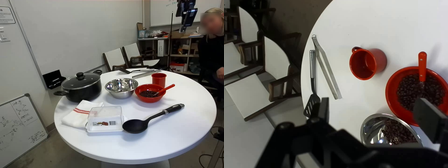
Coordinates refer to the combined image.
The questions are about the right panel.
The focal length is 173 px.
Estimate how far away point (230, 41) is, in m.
2.115
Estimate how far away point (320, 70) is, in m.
0.761
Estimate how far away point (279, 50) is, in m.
1.591
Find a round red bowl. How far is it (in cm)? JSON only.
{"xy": [391, 94], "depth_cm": 53.1}
